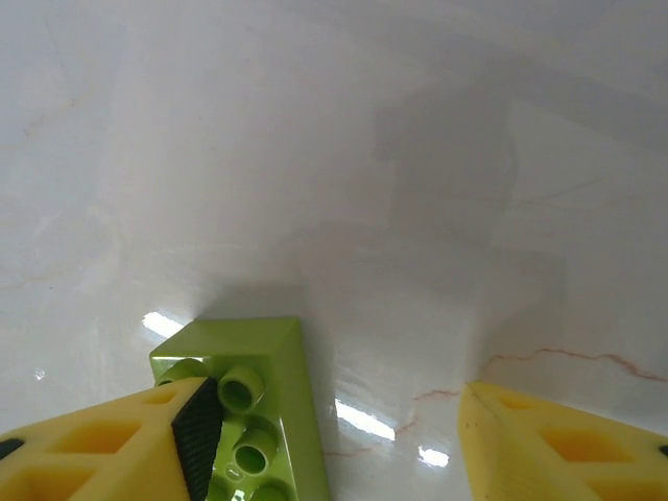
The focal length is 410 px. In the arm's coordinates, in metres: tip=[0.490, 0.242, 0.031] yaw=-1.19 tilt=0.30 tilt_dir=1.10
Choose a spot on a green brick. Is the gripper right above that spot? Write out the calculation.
Green brick: at (252, 408)
Where the gripper would land: (346, 372)
Gap right in the picture ≈ -0.015 m
Gap up in the picture ≈ 0.002 m
Picture right, in the arm's axes = (cos(yaw), sin(yaw)) = (cos(-1.19), sin(-1.19)) = (0.372, -0.928)
Picture up, in the arm's axes = (-sin(yaw), cos(yaw)) = (0.928, 0.372)
Move = gap right × picture right + gap up × picture up = -0.015 × (0.372, -0.928) + 0.002 × (0.928, 0.372) = (-0.004, 0.015) m
Goal = tip + move = (0.490, 0.242) + (-0.004, 0.015) = (0.486, 0.257) m
Length of the move = √((-0.004)² + 0.015²) = 0.016 m
Lined up (within 0.02 m)? 0.016 < 0.02, so yes
